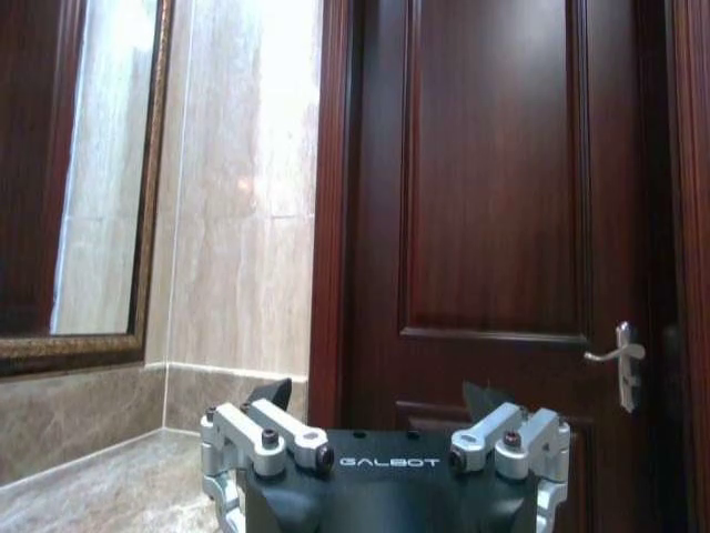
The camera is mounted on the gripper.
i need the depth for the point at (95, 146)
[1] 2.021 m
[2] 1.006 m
[2] 1.006 m
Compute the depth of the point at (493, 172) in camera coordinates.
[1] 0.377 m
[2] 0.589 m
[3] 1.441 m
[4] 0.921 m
[4] 0.921 m
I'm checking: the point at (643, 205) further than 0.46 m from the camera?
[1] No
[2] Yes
[2] Yes
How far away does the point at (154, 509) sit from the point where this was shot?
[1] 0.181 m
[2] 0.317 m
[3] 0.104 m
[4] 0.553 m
[4] 0.553 m
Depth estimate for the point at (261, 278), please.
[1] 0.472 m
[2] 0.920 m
[2] 0.920 m
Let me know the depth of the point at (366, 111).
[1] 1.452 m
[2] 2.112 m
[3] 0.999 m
[3] 0.999 m
